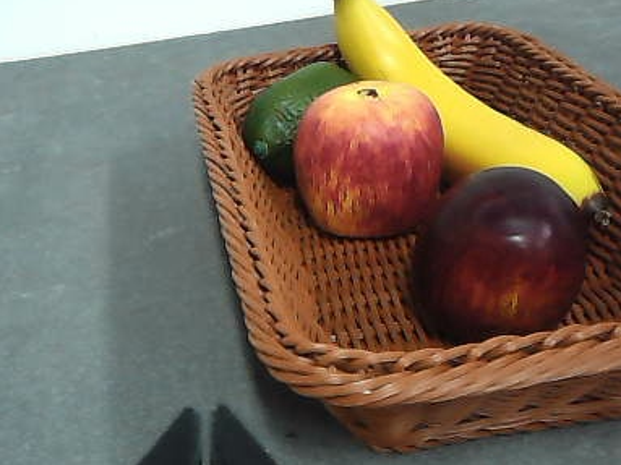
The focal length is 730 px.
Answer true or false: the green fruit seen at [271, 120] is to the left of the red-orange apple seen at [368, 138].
True.

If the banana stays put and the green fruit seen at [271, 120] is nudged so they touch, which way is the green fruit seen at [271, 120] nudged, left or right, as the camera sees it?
Right.

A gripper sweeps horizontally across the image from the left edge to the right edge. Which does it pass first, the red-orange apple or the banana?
The red-orange apple.

